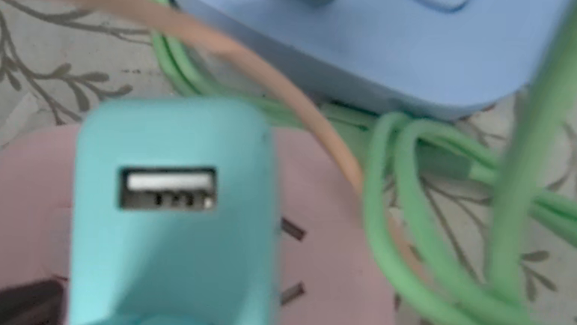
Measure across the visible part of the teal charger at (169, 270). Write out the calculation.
Physical span ≈ 2.6 cm
Edge pixels: (70, 266), (277, 275)
Span in the image = √((277 - 70)² + (275 - 266)²) = 207 px
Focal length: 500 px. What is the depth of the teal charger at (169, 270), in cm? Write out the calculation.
Depth = focal length × physical span / span in the image = 500 × 2.6 / 207 = 6.3 cm
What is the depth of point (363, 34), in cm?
10.8
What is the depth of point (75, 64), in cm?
14.4
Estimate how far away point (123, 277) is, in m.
0.063
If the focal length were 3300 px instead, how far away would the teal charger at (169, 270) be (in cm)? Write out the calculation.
Depth = focal length × physical span / span in the image = 3300 × 2.6 / 207 = 41.4 cm
